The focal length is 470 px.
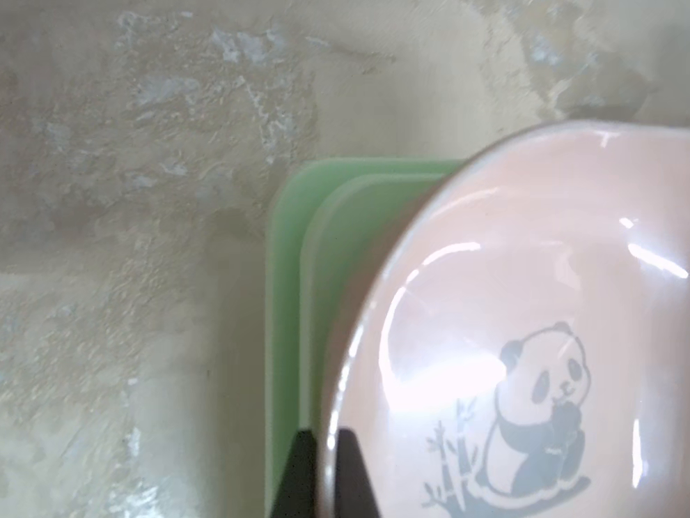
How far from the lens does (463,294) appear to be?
122 millimetres

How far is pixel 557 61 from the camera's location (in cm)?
24.2

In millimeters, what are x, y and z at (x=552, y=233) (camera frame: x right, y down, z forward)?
(55, -7, 127)

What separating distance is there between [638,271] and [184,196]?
0.485 ft

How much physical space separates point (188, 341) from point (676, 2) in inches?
13.35

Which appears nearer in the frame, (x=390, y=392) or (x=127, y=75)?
(x=390, y=392)

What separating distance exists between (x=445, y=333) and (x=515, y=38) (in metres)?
0.17

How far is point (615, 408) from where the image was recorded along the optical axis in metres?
0.15

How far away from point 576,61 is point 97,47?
23.5 cm

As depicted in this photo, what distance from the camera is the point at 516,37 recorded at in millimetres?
229

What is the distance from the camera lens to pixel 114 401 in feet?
0.54

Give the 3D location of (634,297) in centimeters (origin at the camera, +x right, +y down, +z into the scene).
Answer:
(8.5, 1.0, 14.4)

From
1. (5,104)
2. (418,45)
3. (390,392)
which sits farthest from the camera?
(418,45)

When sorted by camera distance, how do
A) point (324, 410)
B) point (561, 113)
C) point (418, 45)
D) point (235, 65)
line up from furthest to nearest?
point (561, 113) > point (418, 45) > point (235, 65) > point (324, 410)

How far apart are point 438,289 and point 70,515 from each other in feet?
0.46

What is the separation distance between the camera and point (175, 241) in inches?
6.55

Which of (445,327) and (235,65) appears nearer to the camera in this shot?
(445,327)

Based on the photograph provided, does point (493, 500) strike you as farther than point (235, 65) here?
No

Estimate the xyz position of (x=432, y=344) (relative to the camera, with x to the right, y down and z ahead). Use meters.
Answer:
(0.021, 0.019, 0.121)

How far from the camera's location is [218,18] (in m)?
0.17

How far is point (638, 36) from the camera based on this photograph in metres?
0.27

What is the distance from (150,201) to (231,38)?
6.5 cm

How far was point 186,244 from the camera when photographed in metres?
0.17
